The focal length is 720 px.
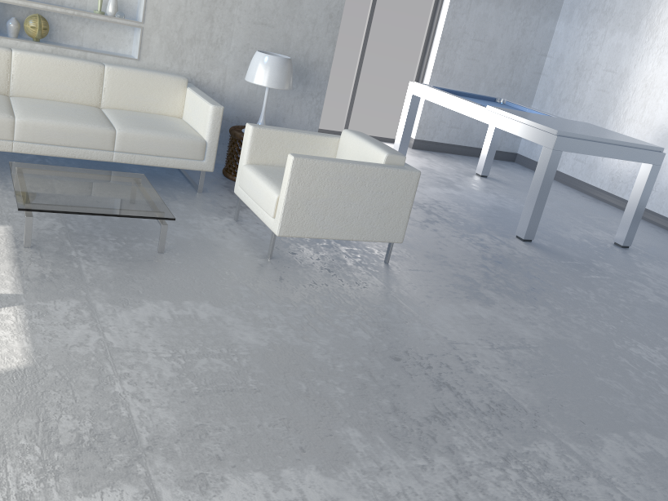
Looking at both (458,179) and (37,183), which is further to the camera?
(458,179)

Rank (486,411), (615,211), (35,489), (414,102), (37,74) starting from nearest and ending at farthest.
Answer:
(35,489) → (486,411) → (37,74) → (414,102) → (615,211)

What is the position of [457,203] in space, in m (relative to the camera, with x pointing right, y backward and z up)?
(1.06, -6.21, 0.40)

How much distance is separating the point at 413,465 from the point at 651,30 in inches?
257

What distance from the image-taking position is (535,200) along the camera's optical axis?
5.38 m

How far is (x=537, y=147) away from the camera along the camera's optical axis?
8756 mm

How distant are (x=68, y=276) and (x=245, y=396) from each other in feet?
3.73

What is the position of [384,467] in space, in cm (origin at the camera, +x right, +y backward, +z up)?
(17, -235, -71)

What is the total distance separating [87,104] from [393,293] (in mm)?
2534

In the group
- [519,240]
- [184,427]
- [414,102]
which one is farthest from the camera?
[414,102]

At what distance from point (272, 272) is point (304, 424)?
1.39 m

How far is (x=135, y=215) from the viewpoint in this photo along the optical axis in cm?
357

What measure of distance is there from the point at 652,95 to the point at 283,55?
163 inches

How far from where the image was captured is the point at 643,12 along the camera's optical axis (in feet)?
24.6

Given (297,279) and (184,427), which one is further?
(297,279)

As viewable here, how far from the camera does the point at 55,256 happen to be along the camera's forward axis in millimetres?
3363

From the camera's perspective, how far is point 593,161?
799cm

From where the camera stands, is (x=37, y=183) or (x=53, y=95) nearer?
(x=37, y=183)

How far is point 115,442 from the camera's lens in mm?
2173

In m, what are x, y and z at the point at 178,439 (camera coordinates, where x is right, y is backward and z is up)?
(-0.49, -2.26, -0.59)

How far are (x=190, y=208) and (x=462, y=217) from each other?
2311mm

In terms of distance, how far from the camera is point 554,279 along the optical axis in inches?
187

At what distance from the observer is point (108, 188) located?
3869 mm
